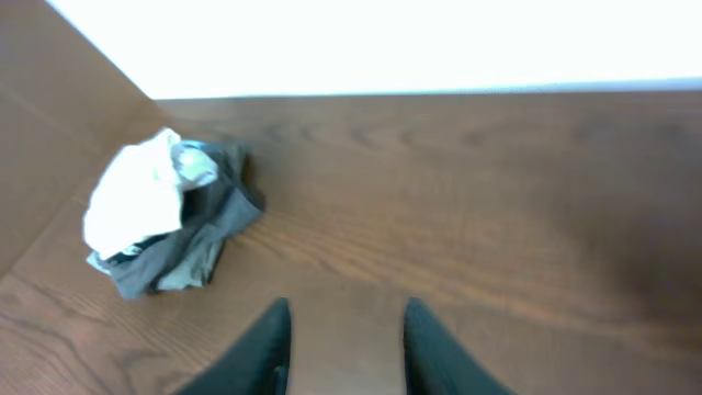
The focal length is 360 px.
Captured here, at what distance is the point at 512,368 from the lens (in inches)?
13.98

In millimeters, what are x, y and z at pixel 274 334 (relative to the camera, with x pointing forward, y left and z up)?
(72, 15, -28)

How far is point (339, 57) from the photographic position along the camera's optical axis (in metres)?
0.633

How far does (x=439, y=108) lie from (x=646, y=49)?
0.879ft

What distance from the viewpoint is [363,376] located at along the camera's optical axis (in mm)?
403

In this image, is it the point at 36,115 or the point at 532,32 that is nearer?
the point at 532,32

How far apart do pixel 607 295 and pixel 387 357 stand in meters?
0.238

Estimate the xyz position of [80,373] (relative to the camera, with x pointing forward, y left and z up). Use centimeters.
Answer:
(55.6, 42.2, -28.1)

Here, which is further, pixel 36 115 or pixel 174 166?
pixel 36 115

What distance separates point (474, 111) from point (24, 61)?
947mm

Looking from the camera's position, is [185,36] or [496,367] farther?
[185,36]

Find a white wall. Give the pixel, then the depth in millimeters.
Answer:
(384, 45), 576 millimeters

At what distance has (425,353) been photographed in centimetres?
7.0

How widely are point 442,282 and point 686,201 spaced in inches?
10.74

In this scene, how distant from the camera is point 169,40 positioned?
765 millimetres

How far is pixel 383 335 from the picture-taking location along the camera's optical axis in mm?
420

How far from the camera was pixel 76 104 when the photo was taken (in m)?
0.871

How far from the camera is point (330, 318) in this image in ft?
1.494
